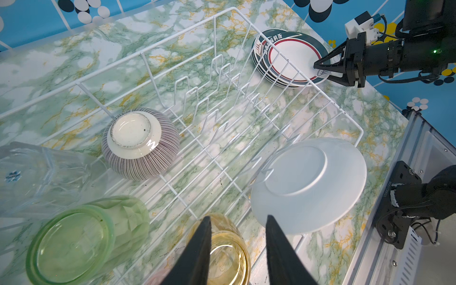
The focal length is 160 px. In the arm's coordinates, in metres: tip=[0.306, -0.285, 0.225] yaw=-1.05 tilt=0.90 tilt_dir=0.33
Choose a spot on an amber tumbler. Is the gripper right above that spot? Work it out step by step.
Amber tumbler: at (229, 252)
Spot straight below the gripper: (208, 213)
Offset right in the picture ≈ 0.016 m
Offset up in the picture ≈ -0.032 m
Picture right, in the arm's axes = (cos(yaw), sin(yaw)) = (cos(-1.05), sin(-1.05)) = (0.498, -0.867)
Picture up, in the arm's axes = (-sin(yaw), cos(yaw)) = (0.867, 0.498)
Move = offset right × picture right + offset up × picture up = 0.016 × (0.498, -0.867) + (-0.032) × (0.867, 0.498) = (-0.020, -0.030) m
Goal = tip + move = (0.306, -0.285) + (-0.020, -0.030) = (0.286, -0.315) m
Length of the move = √((-0.020)² + (-0.030)²) = 0.036 m
Lined up (within 0.02 m)? 0.036 ≥ 0.02, so no
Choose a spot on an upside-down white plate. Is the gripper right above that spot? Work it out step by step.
Upside-down white plate: at (308, 184)
Spot straight below the gripper: (208, 213)
Offset right in the picture ≈ 0.113 m
Offset up in the picture ≈ 0.033 m
Picture right, in the arm's axes = (cos(yaw), sin(yaw)) = (cos(-1.05), sin(-1.05)) = (0.498, -0.867)
Picture up, in the arm's axes = (-sin(yaw), cos(yaw)) = (0.867, 0.498)
Move = offset right × picture right + offset up × picture up = 0.113 × (0.498, -0.867) + 0.033 × (0.867, 0.498) = (0.085, -0.082) m
Goal = tip + move = (0.306, -0.285) + (0.085, -0.082) = (0.391, -0.367) m
Length of the move = √(0.085² + (-0.082)²) = 0.118 m
Lined up (within 0.02 m)? 0.118 ≥ 0.02, so no
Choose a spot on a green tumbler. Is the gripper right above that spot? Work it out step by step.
Green tumbler: at (81, 237)
Spot straight below the gripper: (208, 213)
Offset right in the picture ≈ -0.125 m
Offset up in the picture ≈ -0.013 m
Picture right, in the arm's axes = (cos(yaw), sin(yaw)) = (cos(-1.05), sin(-1.05)) = (0.498, -0.867)
Picture up, in the arm's axes = (-sin(yaw), cos(yaw)) = (0.867, 0.498)
Move = offset right × picture right + offset up × picture up = -0.125 × (0.498, -0.867) + (-0.013) × (0.867, 0.498) = (-0.074, 0.102) m
Goal = tip + move = (0.306, -0.285) + (-0.074, 0.102) = (0.232, -0.183) m
Length of the move = √((-0.074)² + 0.102²) = 0.126 m
Lined up (within 0.02 m)? 0.126 ≥ 0.02, so no
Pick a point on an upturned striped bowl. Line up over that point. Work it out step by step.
Upturned striped bowl: at (140, 143)
Spot straight below the gripper: (208, 213)
Offset right in the picture ≈ -0.104 m
Offset up in the picture ≈ 0.085 m
Picture right, in the arm's axes = (cos(yaw), sin(yaw)) = (cos(-1.05), sin(-1.05)) = (0.498, -0.867)
Picture up, in the arm's axes = (-sin(yaw), cos(yaw)) = (0.867, 0.498)
Move = offset right × picture right + offset up × picture up = -0.104 × (0.498, -0.867) + 0.085 × (0.867, 0.498) = (0.022, 0.132) m
Goal = tip + move = (0.306, -0.285) + (0.022, 0.132) = (0.328, -0.153) m
Length of the move = √(0.022² + 0.132²) = 0.134 m
Lined up to begin with (within 0.02 m)? 0.134 ≥ 0.02, so no
